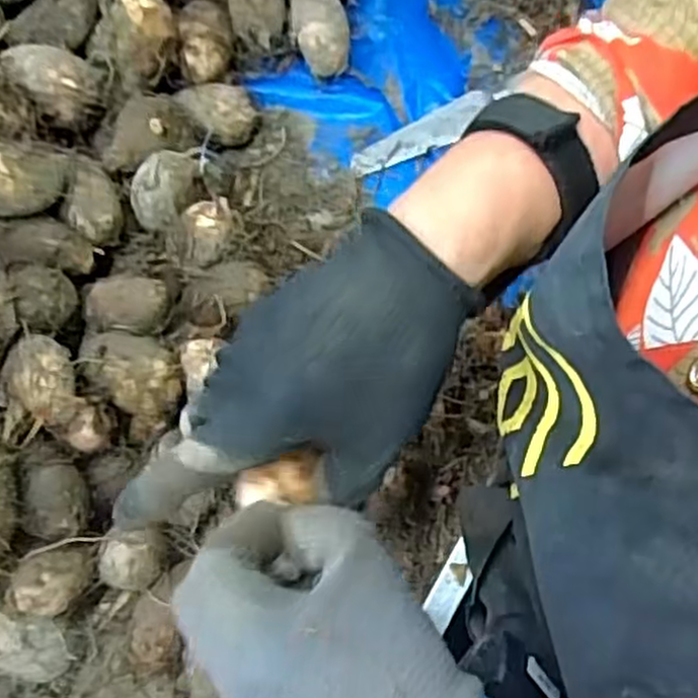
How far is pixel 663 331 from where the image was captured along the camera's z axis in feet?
0.831

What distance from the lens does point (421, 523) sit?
1.579 feet

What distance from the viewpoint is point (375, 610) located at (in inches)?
10.37

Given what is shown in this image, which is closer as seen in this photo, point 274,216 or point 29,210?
point 29,210

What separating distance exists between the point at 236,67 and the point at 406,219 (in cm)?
34.8

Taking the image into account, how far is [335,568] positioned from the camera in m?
0.269

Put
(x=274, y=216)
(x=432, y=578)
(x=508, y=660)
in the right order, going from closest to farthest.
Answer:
(x=508, y=660) → (x=432, y=578) → (x=274, y=216)

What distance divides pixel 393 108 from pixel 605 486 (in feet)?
1.355

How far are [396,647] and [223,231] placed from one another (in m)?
0.320

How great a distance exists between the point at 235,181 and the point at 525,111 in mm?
300

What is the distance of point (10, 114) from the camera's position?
0.515 meters

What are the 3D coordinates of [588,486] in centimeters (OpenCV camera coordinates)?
(8.4, 4.9, 25.6)

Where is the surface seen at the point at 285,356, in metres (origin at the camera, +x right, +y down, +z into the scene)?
(-0.023, 0.005, 0.290)

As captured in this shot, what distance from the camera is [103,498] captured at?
1.545 ft

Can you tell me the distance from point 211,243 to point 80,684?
28.9 cm

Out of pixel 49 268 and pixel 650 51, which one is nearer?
pixel 650 51

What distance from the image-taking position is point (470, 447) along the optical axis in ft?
1.618

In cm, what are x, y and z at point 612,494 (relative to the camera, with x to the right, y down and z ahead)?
(8.9, 4.9, 24.4)

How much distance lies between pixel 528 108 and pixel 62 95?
0.335 meters

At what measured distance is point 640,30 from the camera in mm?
325

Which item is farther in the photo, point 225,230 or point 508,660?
point 225,230

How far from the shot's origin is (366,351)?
28.6 cm

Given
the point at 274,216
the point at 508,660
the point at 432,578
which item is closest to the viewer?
the point at 508,660
